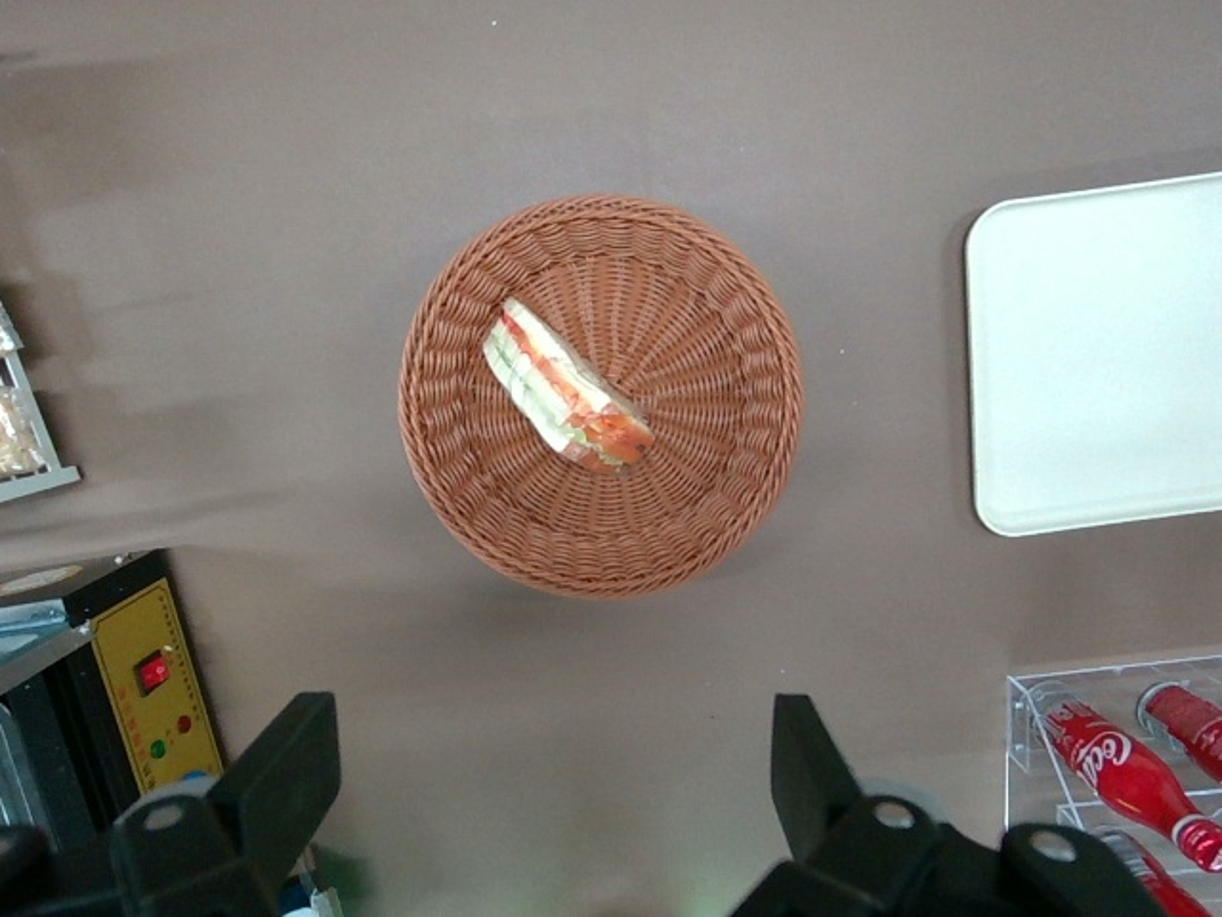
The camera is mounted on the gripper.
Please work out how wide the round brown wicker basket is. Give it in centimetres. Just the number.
29
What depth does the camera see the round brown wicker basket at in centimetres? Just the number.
57
